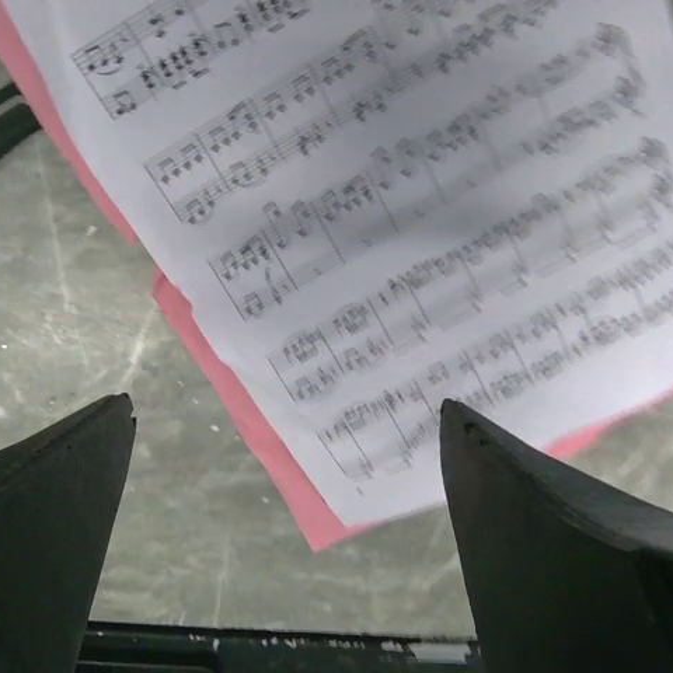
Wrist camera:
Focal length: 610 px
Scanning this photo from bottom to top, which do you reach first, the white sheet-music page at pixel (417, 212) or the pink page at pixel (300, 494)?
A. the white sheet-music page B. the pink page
B
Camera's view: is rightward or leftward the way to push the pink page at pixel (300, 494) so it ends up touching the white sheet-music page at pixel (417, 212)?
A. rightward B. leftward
A
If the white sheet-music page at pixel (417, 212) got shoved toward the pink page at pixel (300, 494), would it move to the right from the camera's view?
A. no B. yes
A
